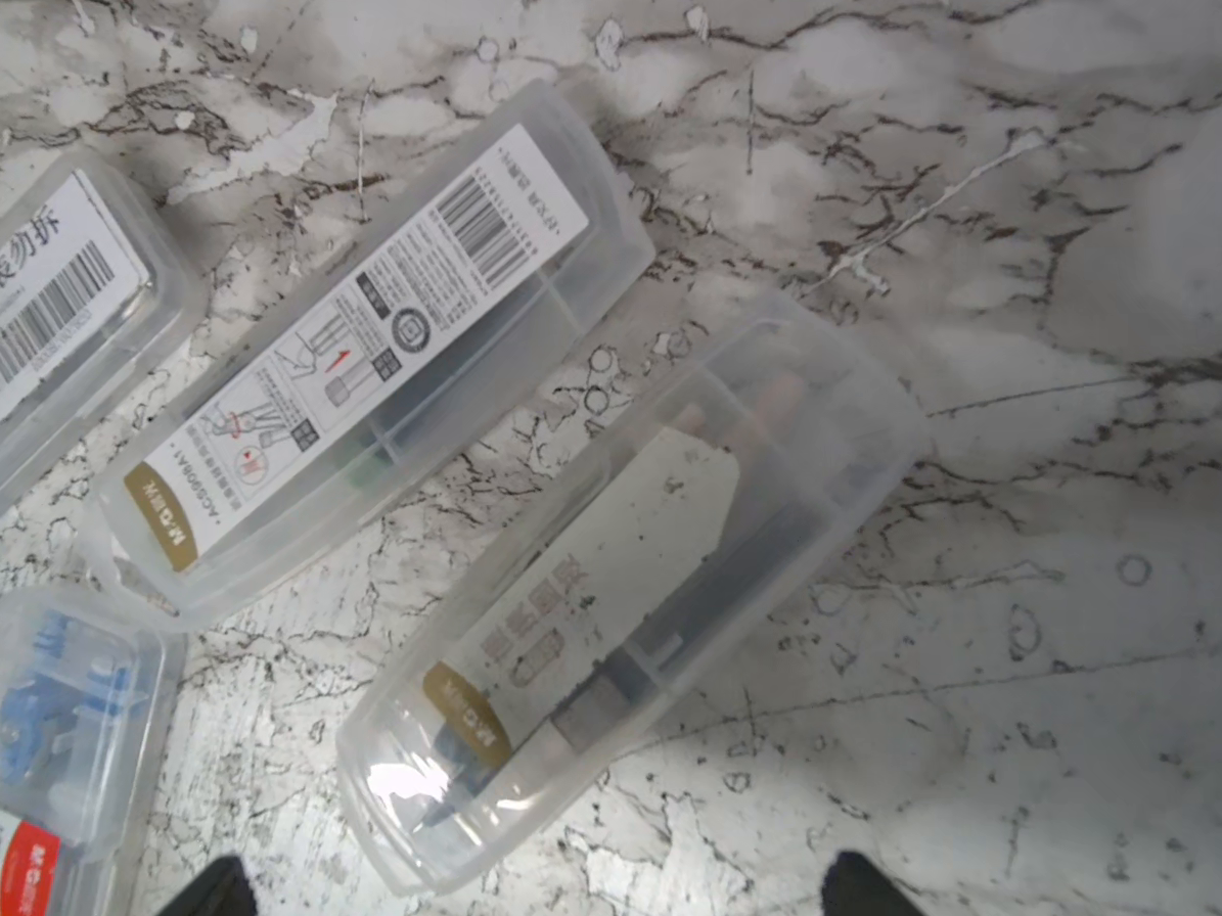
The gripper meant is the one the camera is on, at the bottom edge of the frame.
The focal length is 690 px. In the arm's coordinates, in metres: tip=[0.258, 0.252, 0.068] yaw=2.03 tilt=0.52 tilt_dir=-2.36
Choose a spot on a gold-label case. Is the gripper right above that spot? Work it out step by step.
Gold-label case: at (632, 589)
Spot straight below the gripper: (578, 797)
Offset right in the picture ≈ 0.011 m
Offset up in the picture ≈ 0.038 m
Picture right, in the arm's axes = (cos(yaw), sin(yaw)) = (cos(2.03), sin(2.03)) = (-0.443, 0.896)
Picture up, in the arm's axes = (-sin(yaw), cos(yaw)) = (-0.896, -0.443)
Move = offset right × picture right + offset up × picture up = 0.011 × (-0.443, 0.896) + 0.038 × (-0.896, -0.443) = (-0.039, -0.007) m
Goal = tip + move = (0.258, 0.252) + (-0.039, -0.007) = (0.219, 0.245) m
Distance to move = √((-0.039)² + (-0.007)²) = 0.040 m
Lined up (within 0.02 m)? 0.040 ≥ 0.02, so no
